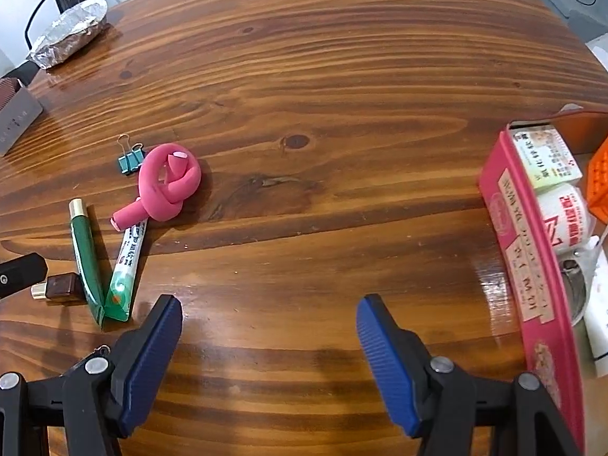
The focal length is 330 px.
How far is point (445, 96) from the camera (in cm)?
24.2
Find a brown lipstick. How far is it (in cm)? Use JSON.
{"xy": [60, 287], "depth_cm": 21.7}
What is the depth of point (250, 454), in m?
0.15
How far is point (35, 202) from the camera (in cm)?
30.7
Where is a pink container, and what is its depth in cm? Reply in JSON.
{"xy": [534, 278], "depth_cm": 13.2}
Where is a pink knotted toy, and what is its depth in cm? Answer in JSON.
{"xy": [167, 183], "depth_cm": 23.4}
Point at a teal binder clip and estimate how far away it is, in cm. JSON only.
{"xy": [130, 162], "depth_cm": 27.6}
